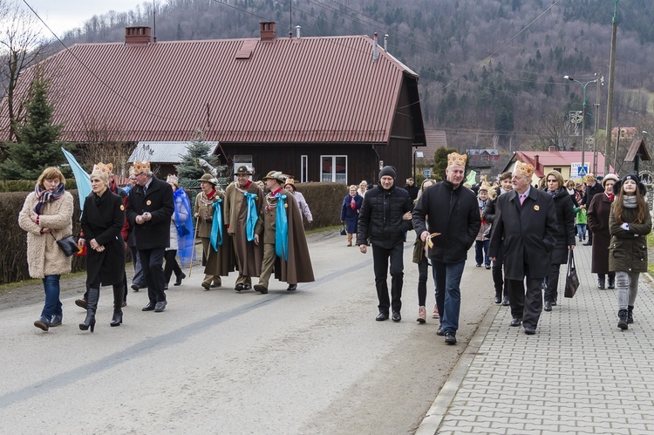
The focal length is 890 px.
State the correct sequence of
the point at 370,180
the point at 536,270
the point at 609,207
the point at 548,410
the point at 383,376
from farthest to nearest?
1. the point at 370,180
2. the point at 609,207
3. the point at 536,270
4. the point at 383,376
5. the point at 548,410

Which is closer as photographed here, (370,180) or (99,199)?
(99,199)

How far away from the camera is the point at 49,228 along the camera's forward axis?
386 inches

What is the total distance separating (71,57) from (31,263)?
4338 cm

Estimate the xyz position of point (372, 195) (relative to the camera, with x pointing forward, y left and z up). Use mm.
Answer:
(10938, -564, 269)

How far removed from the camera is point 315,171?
44250 mm

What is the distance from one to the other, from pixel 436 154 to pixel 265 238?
63423 mm

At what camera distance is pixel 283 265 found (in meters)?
13.7

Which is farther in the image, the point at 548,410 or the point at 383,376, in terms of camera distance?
the point at 383,376

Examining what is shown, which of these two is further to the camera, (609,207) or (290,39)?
(290,39)

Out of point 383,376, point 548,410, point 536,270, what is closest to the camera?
point 548,410

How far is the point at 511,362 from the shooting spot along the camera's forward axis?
8406mm

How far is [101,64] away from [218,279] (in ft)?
127

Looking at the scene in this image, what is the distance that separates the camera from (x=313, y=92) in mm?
45031

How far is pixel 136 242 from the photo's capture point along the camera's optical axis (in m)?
11.7

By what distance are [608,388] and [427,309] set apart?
5.13 meters

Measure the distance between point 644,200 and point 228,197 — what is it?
6.26 m

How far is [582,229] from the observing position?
27.4 metres

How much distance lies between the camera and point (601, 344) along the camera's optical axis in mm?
9422

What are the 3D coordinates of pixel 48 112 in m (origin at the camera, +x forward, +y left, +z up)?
(27.14, 8.52, 3.20)

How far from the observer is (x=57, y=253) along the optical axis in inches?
388

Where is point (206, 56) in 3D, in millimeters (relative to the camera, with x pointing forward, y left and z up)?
(49125, 6686, 8931)

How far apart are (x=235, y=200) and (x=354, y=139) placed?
94.7ft
